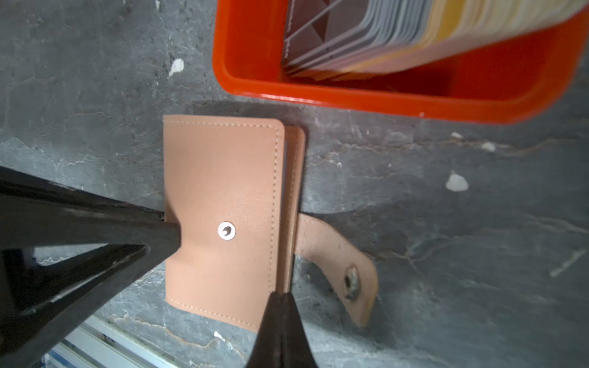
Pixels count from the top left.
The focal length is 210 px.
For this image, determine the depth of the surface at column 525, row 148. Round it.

about 8 centimetres

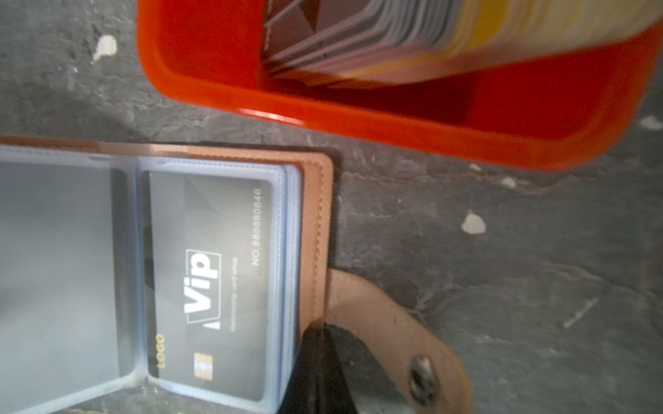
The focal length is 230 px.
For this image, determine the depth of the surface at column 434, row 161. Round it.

about 8 centimetres

